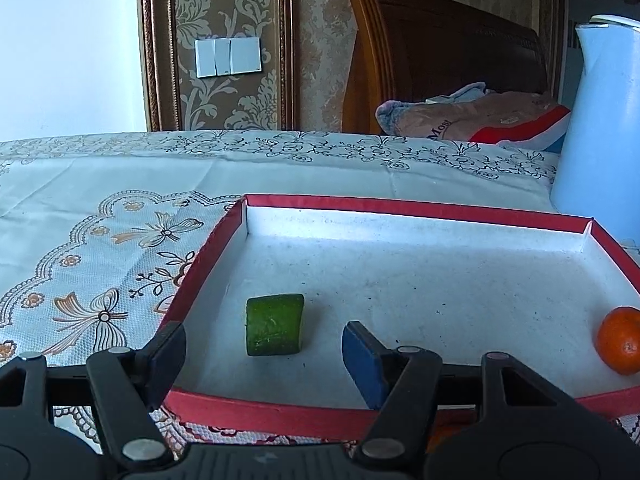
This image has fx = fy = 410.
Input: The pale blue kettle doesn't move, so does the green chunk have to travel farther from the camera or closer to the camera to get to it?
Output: Farther.
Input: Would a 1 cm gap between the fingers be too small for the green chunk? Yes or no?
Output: Yes.
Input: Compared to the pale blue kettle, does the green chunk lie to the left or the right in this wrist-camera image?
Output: Left.
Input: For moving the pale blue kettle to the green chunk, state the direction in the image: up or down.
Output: Down.
